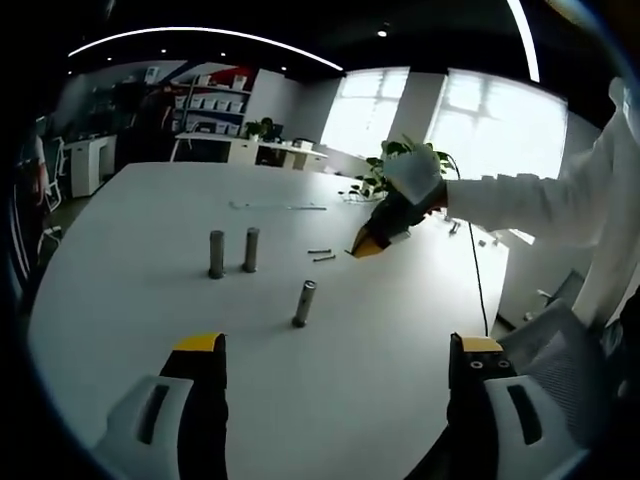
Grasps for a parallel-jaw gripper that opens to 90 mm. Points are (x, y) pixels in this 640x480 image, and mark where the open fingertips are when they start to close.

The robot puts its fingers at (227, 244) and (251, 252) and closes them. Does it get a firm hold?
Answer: No

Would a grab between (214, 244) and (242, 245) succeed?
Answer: No

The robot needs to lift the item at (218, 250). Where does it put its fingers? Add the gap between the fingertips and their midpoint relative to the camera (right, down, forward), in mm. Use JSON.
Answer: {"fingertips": [[202, 253], [231, 253]], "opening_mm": 42, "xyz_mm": [-155, 12, 252]}

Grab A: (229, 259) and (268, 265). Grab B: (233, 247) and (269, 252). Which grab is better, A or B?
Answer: B

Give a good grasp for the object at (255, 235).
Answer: [[238, 247], [264, 251]]

